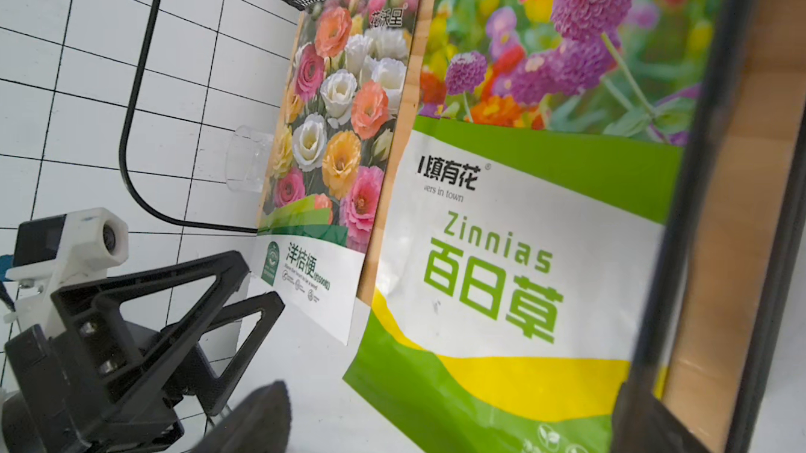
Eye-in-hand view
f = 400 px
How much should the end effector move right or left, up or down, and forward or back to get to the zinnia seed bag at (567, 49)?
right by 0.038 metres, up by 0.063 metres and forward by 0.081 metres
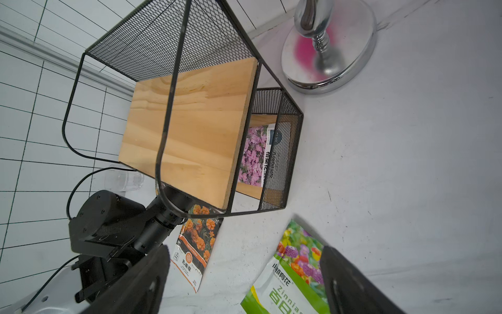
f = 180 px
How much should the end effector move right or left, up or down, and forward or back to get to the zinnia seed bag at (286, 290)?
right by 0.064 metres, down by 0.215 metres and forward by 0.100 metres
